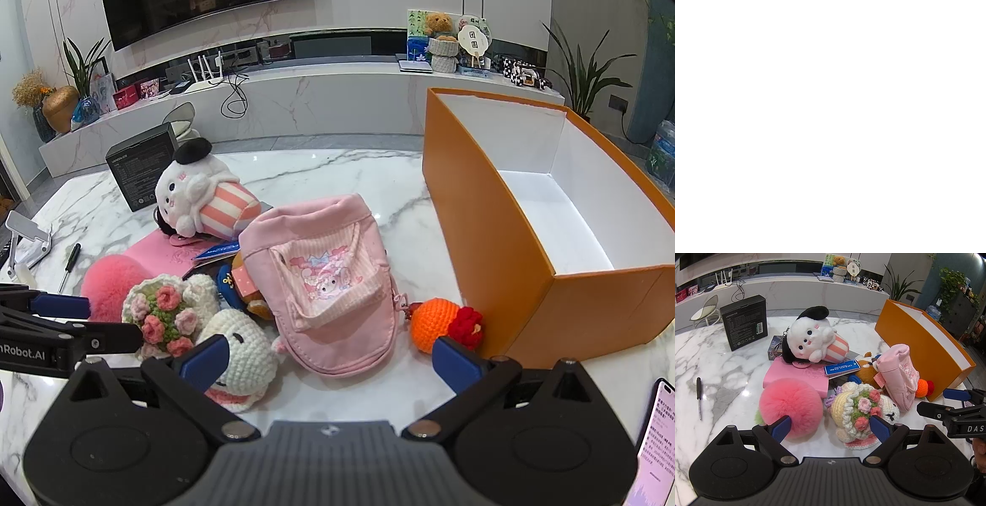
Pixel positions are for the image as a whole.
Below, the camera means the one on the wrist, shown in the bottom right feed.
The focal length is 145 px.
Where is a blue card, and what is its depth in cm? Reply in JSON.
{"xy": [842, 368], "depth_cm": 24.8}
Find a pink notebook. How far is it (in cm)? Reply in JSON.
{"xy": [801, 373], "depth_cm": 23.9}
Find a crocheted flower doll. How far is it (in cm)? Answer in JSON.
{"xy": [859, 409], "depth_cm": 15.6}
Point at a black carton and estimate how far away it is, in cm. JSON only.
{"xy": [744, 321], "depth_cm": 24.9}
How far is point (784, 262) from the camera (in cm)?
106.6
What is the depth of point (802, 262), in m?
1.111
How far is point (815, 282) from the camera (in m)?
1.103
